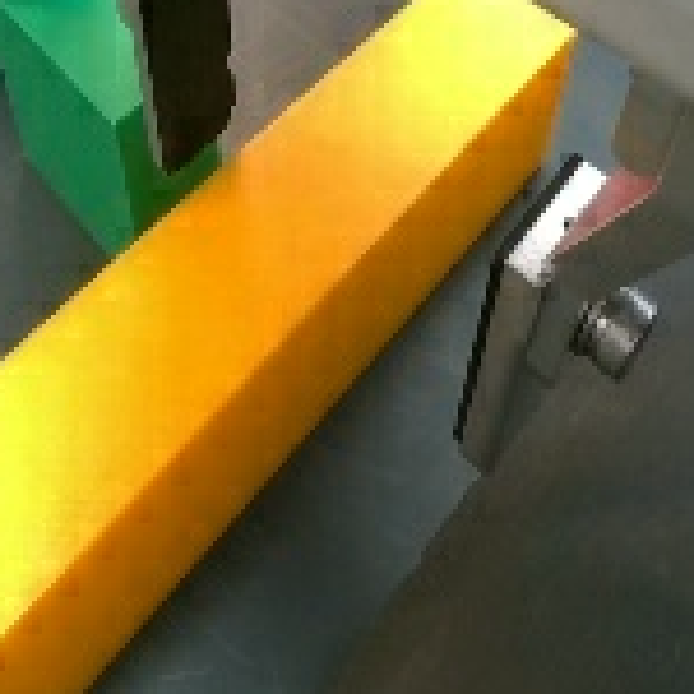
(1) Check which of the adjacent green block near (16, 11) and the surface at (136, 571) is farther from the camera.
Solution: the adjacent green block near (16, 11)
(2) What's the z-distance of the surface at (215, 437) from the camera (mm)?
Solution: 140 mm
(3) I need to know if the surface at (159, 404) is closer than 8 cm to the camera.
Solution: nope
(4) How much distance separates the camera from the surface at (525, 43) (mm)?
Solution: 198 mm
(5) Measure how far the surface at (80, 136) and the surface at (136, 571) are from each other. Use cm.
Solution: 8.7 cm
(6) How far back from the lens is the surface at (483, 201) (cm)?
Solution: 20.2 cm
